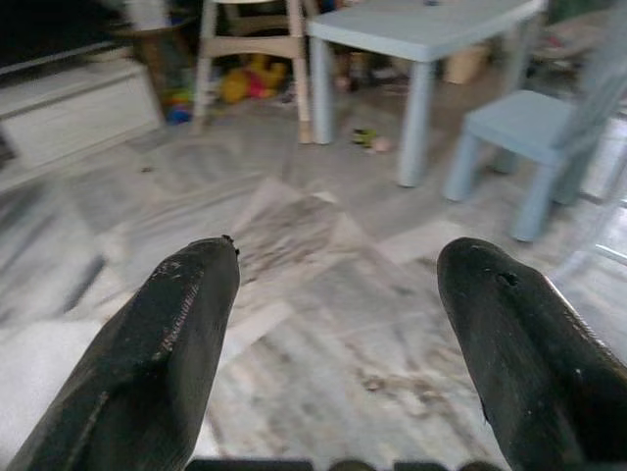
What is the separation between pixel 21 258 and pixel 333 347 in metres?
0.965

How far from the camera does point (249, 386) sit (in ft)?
2.799

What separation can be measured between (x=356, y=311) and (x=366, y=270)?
137mm

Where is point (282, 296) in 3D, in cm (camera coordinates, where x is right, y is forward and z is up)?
(-8.7, 101.4, -16.0)

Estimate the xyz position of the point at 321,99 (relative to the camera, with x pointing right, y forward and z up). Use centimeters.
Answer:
(1.7, 144.2, 48.0)

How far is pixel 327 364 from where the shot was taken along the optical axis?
0.878m

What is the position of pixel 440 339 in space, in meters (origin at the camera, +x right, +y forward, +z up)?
(0.279, 0.909, -0.240)

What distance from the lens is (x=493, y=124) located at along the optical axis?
42.32 inches

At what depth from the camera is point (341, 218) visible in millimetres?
1229

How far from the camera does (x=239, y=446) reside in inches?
30.24

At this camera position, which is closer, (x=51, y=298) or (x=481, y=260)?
(x=481, y=260)

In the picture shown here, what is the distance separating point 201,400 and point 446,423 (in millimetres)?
829

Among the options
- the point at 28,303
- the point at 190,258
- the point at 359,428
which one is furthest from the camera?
the point at 28,303

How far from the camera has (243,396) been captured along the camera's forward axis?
0.837 metres

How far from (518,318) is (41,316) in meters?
1.209

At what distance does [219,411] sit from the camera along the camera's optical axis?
81.8cm

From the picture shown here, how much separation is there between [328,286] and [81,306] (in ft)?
2.089

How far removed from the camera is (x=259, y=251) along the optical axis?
1141 mm

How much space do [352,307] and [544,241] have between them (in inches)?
23.04

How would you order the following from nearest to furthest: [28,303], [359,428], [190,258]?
[190,258] → [359,428] → [28,303]

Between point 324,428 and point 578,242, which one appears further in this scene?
point 578,242

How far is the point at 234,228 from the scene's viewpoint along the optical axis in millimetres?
1220
